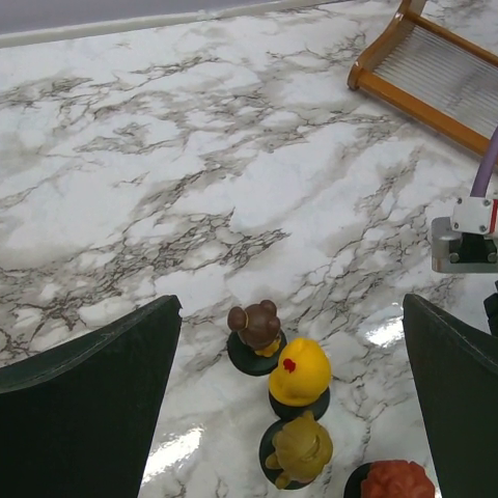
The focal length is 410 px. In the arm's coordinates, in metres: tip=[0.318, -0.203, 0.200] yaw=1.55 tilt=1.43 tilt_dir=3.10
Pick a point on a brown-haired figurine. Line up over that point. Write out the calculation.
Brown-haired figurine: at (256, 339)
Spot straight below the gripper: (256, 405)
Offset right in the image ≈ -0.005 m
Offset up in the image ≈ 0.034 m
Image right, in the arm's axes = (cos(yaw), sin(yaw)) = (cos(1.55), sin(1.55)) = (0.021, 1.000)
Image up, in the arm's axes = (-sin(yaw), cos(yaw)) = (-1.000, 0.021)
Move = offset right × image right + offset up × image up = -0.005 × (0.021, 1.000) + 0.034 × (-1.000, 0.021) = (-0.034, -0.004) m
New position = tip + move = (0.318, -0.203) + (-0.034, -0.004) = (0.284, -0.207) m
Length of the move = √((-0.034)² + (-0.004)²) = 0.034 m
Lined up before moving (within 0.02 m)? 0.034 ≥ 0.02, so no
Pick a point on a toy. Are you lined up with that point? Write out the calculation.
Toy: at (296, 450)
Spot straight below the gripper: (256, 405)
Offset right in the image ≈ 0.023 m
Offset up in the image ≈ -0.036 m
Image right, in the arm's axes = (cos(yaw), sin(yaw)) = (cos(1.55), sin(1.55)) = (0.021, 1.000)
Image up, in the arm's axes = (-sin(yaw), cos(yaw)) = (-1.000, 0.021)
Move = offset right × image right + offset up × image up = 0.023 × (0.021, 1.000) + (-0.036) × (-1.000, 0.021) = (0.036, 0.022) m
New position = tip + move = (0.318, -0.203) + (0.036, 0.022) = (0.354, -0.181) m
Length of the move = √(0.036² + 0.022²) = 0.042 m
Lined up (within 0.02 m)? 0.042 ≥ 0.02, so no
